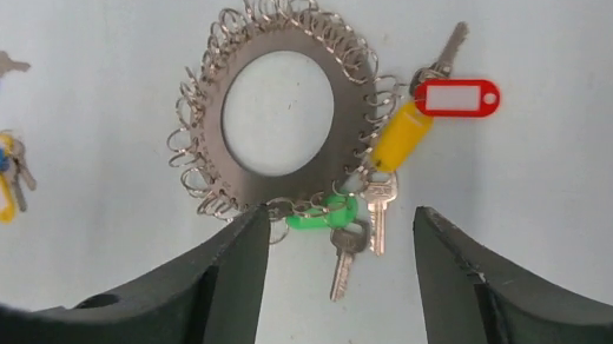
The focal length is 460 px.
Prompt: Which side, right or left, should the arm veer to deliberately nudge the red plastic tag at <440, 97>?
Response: Right

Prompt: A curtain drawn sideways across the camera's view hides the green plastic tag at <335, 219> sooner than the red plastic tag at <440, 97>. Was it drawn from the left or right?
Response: Left

